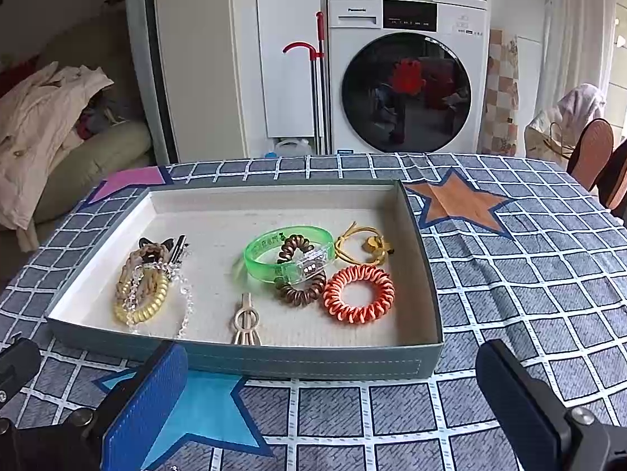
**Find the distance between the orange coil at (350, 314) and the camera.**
23.7 centimetres

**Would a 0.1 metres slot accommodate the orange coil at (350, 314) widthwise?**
Yes

